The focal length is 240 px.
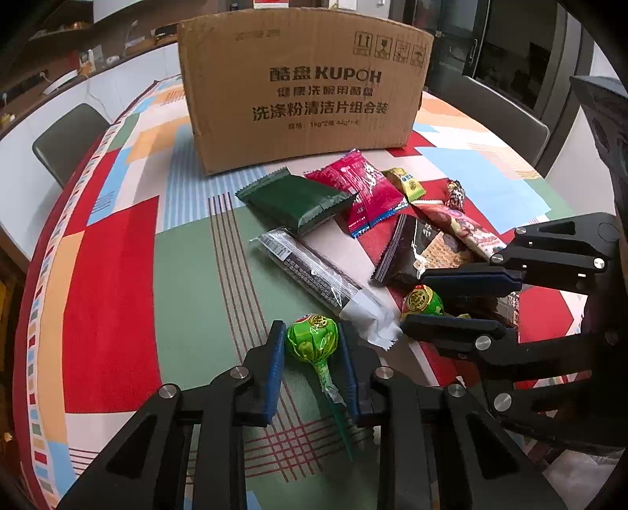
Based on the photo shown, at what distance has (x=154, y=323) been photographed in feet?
0.414

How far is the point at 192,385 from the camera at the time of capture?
0.357ft

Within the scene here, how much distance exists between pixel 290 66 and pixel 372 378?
211 mm

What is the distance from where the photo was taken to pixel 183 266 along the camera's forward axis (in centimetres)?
15.1

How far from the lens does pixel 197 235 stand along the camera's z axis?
0.167m

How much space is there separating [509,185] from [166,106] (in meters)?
0.664

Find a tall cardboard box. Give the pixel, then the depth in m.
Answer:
[306, 90], 0.164 m

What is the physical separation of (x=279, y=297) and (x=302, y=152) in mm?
151

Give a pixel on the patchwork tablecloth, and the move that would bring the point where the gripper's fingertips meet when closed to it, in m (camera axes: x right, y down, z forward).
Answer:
(118, 298), offset (-0.139, -0.012, 0.002)

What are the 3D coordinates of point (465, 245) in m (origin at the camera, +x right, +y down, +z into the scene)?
(0.110, -0.016, 0.147)

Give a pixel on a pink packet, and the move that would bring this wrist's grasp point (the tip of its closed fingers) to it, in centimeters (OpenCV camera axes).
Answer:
[361,192], offset (3.6, -8.9, 3.5)

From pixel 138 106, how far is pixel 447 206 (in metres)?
0.730

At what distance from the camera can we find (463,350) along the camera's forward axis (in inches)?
3.30

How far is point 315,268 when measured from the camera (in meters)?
0.137

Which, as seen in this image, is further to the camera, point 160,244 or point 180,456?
point 160,244

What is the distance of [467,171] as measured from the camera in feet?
0.818

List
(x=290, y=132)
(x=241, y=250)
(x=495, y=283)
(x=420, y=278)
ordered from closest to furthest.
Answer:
(x=495, y=283) < (x=420, y=278) < (x=241, y=250) < (x=290, y=132)

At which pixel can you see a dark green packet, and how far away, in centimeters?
[294,200], 16.4 centimeters

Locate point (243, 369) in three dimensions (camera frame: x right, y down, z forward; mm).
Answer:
(-24, 36, 78)

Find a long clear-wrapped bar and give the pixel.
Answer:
[314, 274]

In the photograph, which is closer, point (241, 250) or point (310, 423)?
point (310, 423)

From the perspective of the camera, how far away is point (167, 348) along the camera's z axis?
119mm
